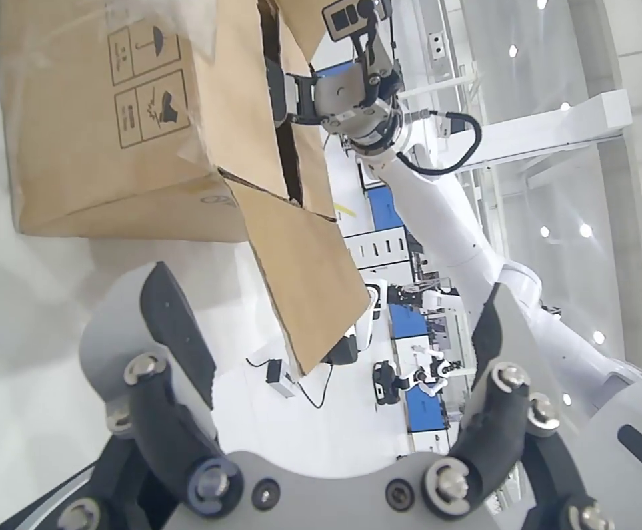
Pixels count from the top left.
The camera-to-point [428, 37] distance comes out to 19 ft.
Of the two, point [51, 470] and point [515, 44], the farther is point [515, 44].
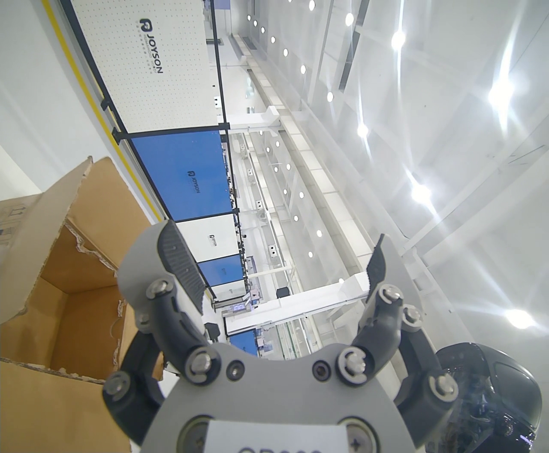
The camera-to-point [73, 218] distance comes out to 1 ft.
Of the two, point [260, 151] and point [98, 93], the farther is point [260, 151].
